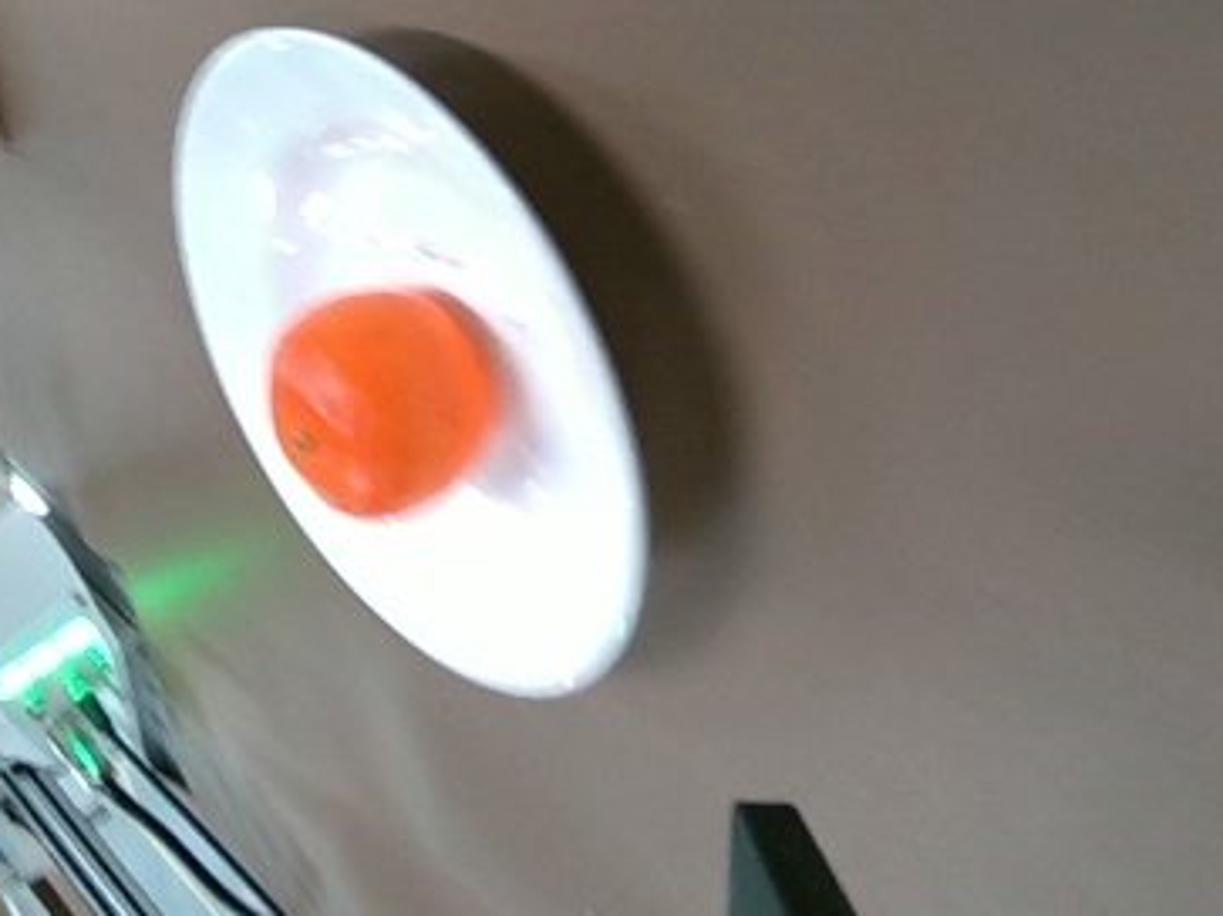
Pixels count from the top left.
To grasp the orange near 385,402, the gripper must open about 7.4 cm.
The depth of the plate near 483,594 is 43.7 cm.
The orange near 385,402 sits 38.3 cm from the camera.
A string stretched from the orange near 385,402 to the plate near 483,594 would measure 9.0 cm.
